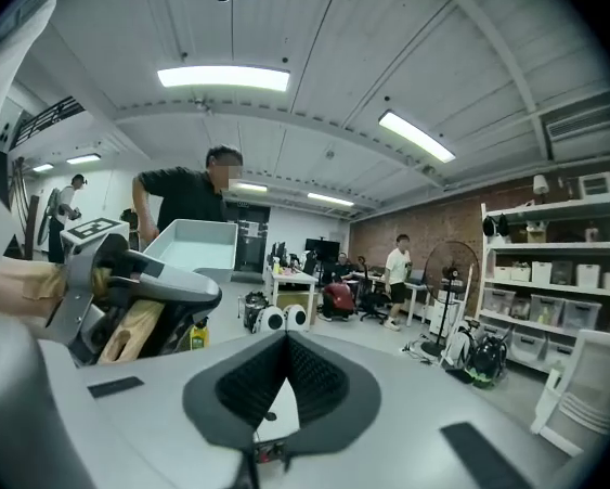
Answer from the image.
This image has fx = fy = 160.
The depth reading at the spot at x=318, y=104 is 5.5 feet.
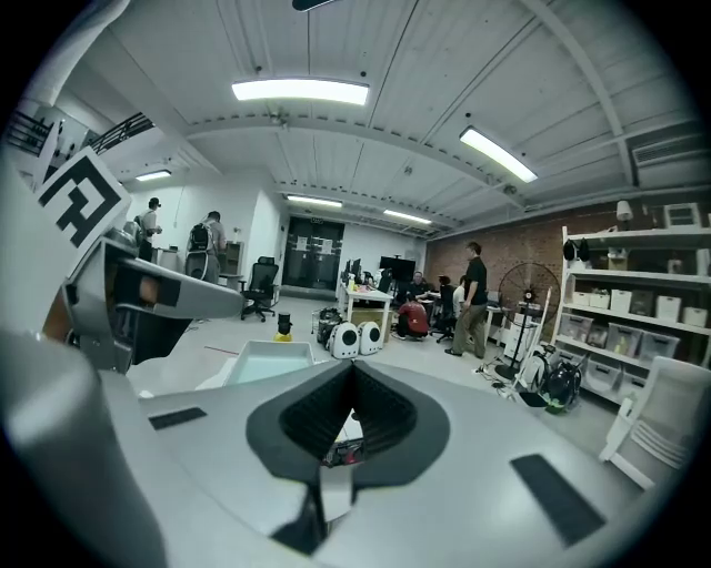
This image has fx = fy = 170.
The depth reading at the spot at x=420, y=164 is 7.3 feet.
